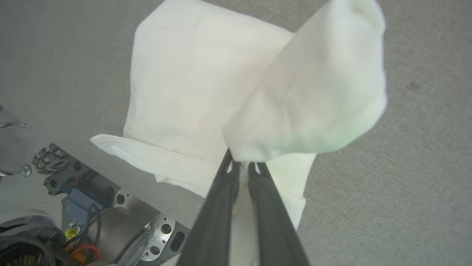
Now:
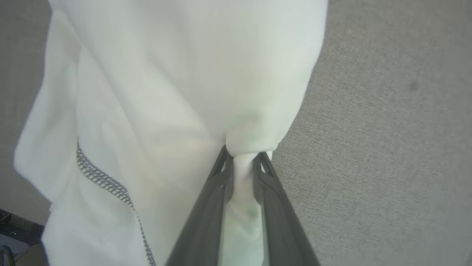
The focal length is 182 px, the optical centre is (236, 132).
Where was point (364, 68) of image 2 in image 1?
[425, 115]
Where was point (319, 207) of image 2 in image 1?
[363, 226]
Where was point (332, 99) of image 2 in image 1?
[391, 138]
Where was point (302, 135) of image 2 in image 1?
[358, 164]
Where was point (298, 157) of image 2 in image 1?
[352, 182]
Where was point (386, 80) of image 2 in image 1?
[445, 128]
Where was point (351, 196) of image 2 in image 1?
[394, 223]
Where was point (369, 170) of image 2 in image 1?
[415, 204]
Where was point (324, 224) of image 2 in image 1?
[365, 242]
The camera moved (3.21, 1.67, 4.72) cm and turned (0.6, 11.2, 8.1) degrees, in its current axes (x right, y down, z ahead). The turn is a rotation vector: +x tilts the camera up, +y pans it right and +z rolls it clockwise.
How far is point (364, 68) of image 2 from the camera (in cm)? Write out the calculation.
Same point in image 1: (425, 115)
Lens distortion: too large to triangulate
Estimated depth: about 15.1 cm
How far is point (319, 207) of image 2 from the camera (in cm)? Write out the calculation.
Same point in image 1: (363, 226)
Lens distortion: small
With the camera's turn undone = (363, 226) rotated by (-0.6, -11.2, -8.1) degrees = (327, 203)
Disparity in x = 327 - 319 = 8 px, too small to triangulate
Estimated depth: about 15.8 cm
